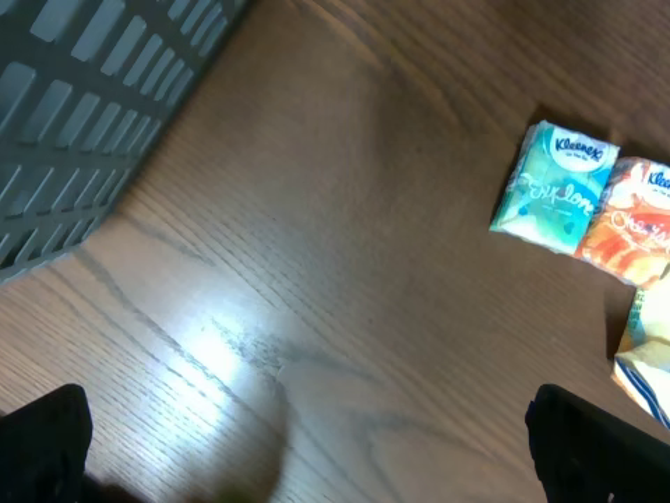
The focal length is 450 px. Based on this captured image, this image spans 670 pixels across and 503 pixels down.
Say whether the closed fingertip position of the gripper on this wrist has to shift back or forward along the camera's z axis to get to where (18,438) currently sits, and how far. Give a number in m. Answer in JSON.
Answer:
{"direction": "back", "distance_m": 0.025}

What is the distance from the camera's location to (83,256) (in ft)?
1.049

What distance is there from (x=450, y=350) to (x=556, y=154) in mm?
150

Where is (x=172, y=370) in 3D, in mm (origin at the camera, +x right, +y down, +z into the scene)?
(-122, 89, 331)

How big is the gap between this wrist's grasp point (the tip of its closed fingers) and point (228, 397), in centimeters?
26.2

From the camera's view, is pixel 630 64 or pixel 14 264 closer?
pixel 14 264

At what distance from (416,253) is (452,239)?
0.089 ft

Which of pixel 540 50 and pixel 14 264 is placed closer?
pixel 14 264

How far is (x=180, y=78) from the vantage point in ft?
0.903

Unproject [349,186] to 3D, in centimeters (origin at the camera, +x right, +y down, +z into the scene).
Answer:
(1.0, -4.5, 32.0)

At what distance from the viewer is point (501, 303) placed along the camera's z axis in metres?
0.333

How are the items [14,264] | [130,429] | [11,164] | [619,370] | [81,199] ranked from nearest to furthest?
1. [11,164]
2. [14,264]
3. [81,199]
4. [619,370]
5. [130,429]

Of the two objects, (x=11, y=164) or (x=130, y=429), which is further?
(x=130, y=429)

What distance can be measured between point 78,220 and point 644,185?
1.156 ft

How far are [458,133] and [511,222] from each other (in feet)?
0.235

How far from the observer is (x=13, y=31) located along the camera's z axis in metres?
0.126

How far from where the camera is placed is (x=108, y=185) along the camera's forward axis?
27.6 cm

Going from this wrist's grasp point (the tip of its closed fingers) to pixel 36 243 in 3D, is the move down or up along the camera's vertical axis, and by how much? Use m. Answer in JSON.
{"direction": "up", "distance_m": 0.038}

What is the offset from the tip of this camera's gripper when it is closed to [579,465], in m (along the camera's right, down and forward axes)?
(0.050, 0.004, -0.013)

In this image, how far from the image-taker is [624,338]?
0.325 metres

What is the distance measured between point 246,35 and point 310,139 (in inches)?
3.26

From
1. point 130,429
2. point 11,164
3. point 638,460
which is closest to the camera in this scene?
point 638,460

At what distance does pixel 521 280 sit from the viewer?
1.087 feet

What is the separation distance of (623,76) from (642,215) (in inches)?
3.85

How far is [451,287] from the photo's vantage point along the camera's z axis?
33.0cm

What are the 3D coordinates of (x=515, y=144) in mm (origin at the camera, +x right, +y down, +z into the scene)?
(124, -73, 320)

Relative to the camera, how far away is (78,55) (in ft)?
0.530
